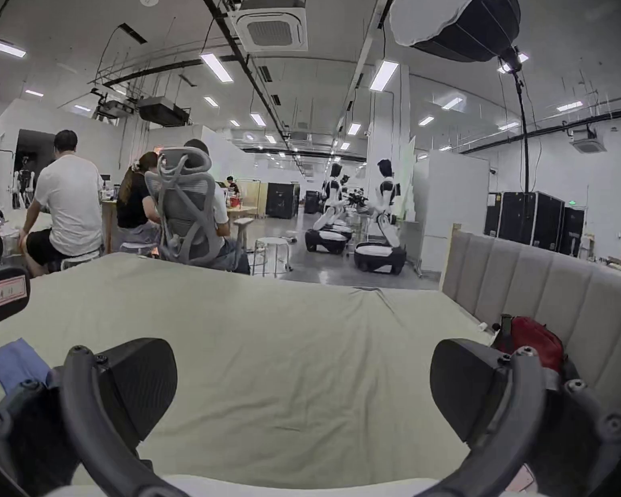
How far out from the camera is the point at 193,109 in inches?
234.36

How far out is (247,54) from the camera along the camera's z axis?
133.60 inches

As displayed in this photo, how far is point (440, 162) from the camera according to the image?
263.5cm

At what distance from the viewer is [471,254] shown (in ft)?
2.877

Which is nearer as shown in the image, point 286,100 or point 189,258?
point 189,258

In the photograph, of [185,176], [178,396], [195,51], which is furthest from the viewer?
[195,51]

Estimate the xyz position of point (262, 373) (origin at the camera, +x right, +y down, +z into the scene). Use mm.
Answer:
(-113, 304, 496)

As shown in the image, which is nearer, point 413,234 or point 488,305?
point 488,305

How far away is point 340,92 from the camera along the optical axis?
5.942m

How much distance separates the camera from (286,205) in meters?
7.298

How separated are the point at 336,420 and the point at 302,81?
24.780ft

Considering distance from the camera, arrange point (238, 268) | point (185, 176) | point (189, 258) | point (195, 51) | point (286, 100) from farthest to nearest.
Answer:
point (286, 100)
point (195, 51)
point (238, 268)
point (189, 258)
point (185, 176)

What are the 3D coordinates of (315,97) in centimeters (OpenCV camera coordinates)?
(19.4, -491.3, 636.7)

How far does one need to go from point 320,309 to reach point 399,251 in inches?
91.49

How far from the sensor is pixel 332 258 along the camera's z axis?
11.698ft

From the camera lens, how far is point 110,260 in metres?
0.963

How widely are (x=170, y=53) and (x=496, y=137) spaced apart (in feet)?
33.334

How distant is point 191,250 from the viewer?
4.248 ft

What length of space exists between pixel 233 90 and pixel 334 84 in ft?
10.402

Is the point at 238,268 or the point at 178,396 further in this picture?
the point at 238,268

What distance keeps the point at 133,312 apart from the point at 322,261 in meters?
2.865

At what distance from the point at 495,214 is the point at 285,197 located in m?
5.943

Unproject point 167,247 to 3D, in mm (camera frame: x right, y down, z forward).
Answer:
(-913, 11, 1277)
